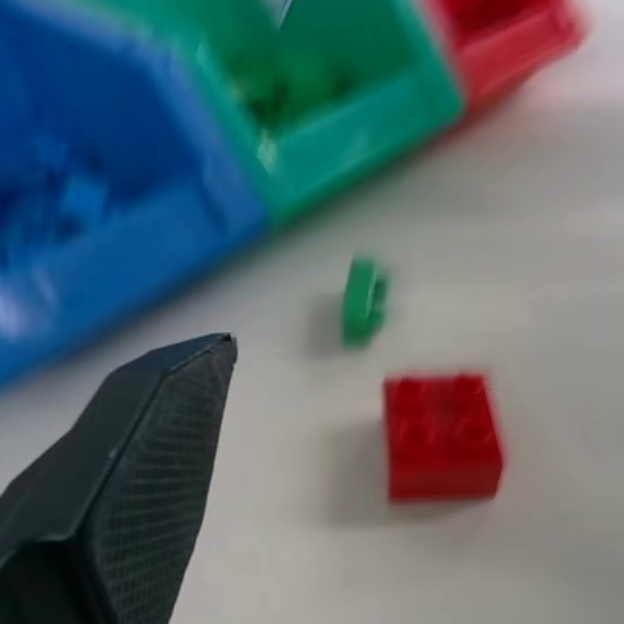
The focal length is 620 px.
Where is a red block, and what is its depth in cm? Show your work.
Position in the image: (445, 454)
Edges: (440, 376), (447, 497)
Size in the image = √((447 - 440)² + (497 - 376)²) = 121 px
Real size ≈ 3.4 cm
Distance from the camera = focal length · real size / size in the image = 620 · 3.4 / 121 = 17.4 cm
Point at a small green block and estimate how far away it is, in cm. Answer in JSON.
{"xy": [365, 290], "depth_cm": 21.7}
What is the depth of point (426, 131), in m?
0.273
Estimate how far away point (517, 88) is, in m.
0.362
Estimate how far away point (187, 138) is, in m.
0.209
